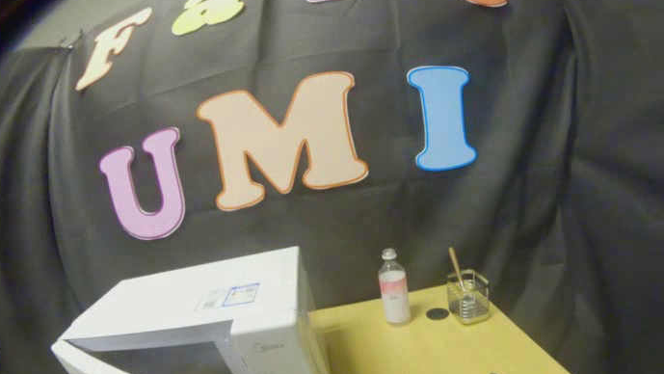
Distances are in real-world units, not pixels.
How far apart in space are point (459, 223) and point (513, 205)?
172 millimetres

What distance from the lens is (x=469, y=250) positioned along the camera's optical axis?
750mm

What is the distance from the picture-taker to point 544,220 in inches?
29.35

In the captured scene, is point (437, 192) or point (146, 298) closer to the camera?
point (146, 298)

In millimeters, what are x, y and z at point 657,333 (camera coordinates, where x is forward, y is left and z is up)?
(355, -801, -358)

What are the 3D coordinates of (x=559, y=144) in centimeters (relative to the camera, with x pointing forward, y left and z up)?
(70.3, -61.5, 17.9)

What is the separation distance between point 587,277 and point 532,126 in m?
0.53

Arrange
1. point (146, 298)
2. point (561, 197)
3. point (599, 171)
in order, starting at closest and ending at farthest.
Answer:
point (146, 298) < point (599, 171) < point (561, 197)

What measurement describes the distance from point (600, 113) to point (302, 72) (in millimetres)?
764

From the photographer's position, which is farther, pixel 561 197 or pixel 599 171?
pixel 561 197

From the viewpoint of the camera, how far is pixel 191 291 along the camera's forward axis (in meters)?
0.42

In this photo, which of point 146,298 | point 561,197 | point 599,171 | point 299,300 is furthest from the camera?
point 561,197

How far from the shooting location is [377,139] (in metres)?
0.71

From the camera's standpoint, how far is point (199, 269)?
0.52 meters

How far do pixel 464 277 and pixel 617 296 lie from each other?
1.569 ft

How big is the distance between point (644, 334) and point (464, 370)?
579mm

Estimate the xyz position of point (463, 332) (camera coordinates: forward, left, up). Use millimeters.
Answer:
(537, -267, -336)

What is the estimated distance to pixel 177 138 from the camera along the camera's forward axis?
69.3 centimetres

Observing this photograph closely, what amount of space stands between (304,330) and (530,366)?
41.0 centimetres

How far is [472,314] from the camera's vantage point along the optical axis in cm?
56.3

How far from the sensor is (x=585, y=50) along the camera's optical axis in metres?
0.60

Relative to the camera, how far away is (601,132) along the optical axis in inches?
23.11

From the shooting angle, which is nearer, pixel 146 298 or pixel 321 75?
pixel 146 298
